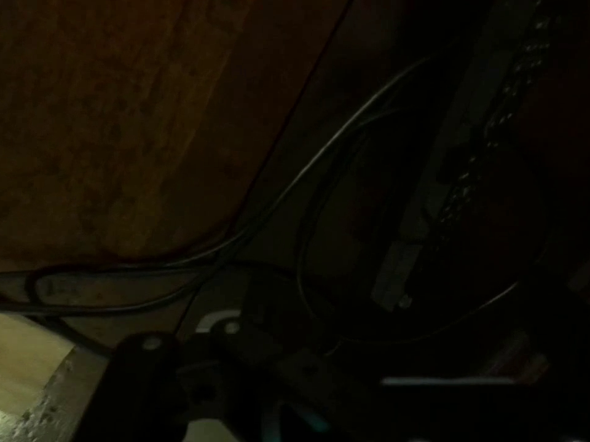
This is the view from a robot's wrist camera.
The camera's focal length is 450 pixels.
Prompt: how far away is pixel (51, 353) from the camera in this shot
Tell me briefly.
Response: 29.9 cm.

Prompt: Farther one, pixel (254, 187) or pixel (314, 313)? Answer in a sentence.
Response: That would be pixel (314, 313).

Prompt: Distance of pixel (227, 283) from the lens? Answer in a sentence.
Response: Pixel (227, 283) sits about 28.3 cm away.

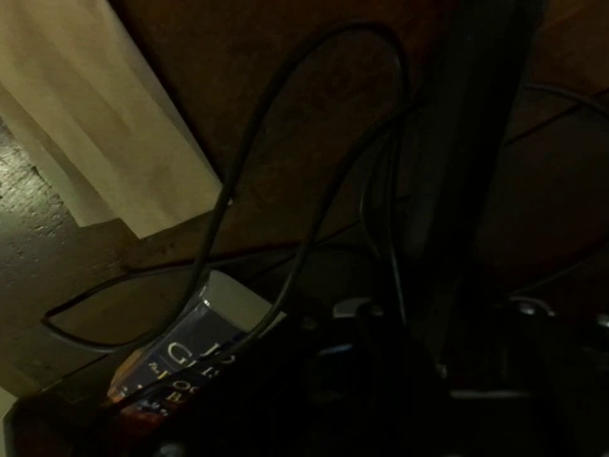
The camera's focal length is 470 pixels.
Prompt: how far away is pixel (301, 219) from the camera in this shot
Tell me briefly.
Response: 29.8 cm.

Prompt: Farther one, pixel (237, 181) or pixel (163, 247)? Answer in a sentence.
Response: That would be pixel (163, 247).

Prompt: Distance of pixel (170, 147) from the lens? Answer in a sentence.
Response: Pixel (170, 147) sits about 28.6 cm away.

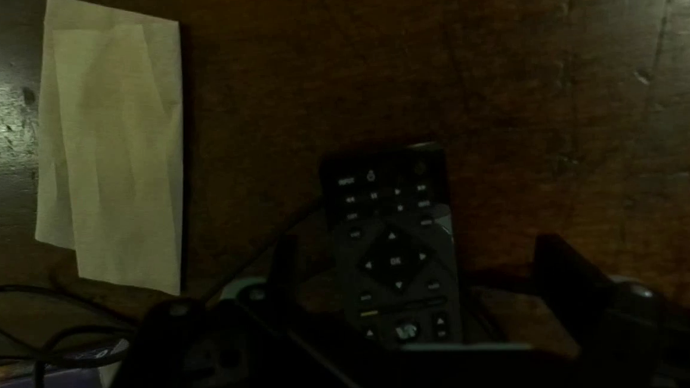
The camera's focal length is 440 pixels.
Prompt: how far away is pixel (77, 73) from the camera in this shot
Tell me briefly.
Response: 27.8 cm.

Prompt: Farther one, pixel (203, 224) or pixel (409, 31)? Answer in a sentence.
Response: That would be pixel (203, 224).

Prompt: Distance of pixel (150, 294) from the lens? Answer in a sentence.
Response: Pixel (150, 294) sits about 30.6 cm away.

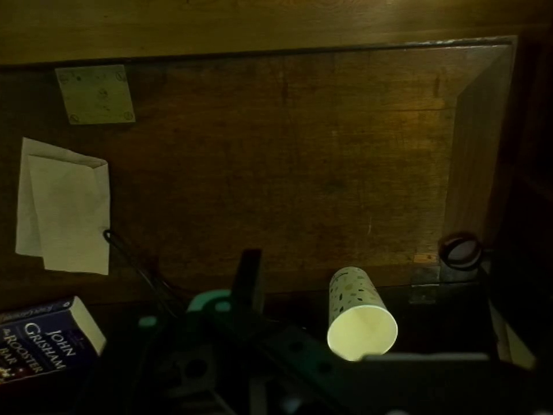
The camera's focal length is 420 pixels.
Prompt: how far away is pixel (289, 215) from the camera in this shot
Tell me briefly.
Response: 57.1 cm.

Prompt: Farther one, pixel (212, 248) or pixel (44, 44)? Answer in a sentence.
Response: That would be pixel (212, 248).

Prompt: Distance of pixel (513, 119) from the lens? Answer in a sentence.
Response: Pixel (513, 119) sits about 121.9 cm away.

